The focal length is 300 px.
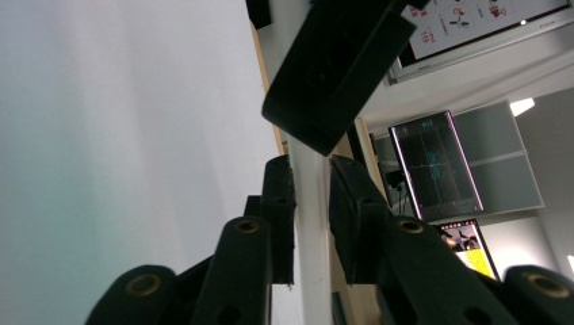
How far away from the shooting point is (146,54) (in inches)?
9.82

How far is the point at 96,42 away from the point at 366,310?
59.45 inches

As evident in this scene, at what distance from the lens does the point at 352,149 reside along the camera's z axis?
3.812ft

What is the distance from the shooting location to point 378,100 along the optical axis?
1431mm

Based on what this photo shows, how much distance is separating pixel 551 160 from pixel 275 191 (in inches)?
115.54

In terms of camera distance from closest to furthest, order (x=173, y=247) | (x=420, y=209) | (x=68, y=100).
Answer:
(x=68, y=100), (x=173, y=247), (x=420, y=209)

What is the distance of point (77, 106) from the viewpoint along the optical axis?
17.7 centimetres

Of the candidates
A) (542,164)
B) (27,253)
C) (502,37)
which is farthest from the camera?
(542,164)

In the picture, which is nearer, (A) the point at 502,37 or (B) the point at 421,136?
(A) the point at 502,37

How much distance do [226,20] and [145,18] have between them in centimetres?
20.8

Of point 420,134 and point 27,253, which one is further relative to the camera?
point 420,134

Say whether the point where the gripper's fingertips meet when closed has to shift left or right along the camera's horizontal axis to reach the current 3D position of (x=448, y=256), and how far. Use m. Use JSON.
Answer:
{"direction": "right", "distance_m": 0.023}

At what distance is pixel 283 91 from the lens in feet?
0.203

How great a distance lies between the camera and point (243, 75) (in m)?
0.450

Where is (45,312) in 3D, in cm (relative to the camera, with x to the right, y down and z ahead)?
(-11.0, 6.8, 13.3)

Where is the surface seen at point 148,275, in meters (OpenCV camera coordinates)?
(-0.026, 0.022, 0.055)

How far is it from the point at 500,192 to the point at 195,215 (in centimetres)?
206.8

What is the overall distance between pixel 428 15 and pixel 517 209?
127.9 centimetres

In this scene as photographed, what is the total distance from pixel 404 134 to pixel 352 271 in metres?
1.869

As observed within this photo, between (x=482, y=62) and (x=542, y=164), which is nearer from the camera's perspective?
(x=482, y=62)

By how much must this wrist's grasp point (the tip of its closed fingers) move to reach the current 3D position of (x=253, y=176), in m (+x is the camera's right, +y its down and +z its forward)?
(-0.051, 0.013, 0.271)

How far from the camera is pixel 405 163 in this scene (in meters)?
1.770

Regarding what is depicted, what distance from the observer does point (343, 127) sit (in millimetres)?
62

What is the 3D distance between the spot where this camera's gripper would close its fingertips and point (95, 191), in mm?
136

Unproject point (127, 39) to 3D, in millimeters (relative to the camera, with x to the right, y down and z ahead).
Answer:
(-126, -98, 233)

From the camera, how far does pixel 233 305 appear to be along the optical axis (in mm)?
48

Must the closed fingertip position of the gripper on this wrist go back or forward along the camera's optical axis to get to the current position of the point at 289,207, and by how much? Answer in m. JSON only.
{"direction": "back", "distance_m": 0.038}
